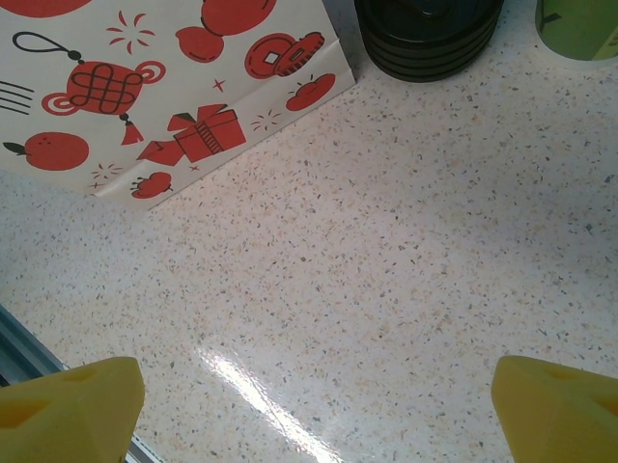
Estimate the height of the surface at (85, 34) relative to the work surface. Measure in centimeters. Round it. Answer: 15 cm.
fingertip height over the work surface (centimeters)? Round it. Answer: 17 cm.
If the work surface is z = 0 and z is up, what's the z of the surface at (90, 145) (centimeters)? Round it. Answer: 10 cm.
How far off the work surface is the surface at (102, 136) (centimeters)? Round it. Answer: 10 cm.
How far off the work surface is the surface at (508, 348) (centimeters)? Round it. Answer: 0 cm.
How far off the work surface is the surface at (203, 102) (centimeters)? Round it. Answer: 7 cm.
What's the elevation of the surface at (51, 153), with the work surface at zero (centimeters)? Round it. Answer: 11 cm.
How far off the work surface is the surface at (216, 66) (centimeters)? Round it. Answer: 9 cm.
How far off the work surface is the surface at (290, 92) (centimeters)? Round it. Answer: 3 cm.
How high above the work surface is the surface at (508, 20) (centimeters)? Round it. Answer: 0 cm.
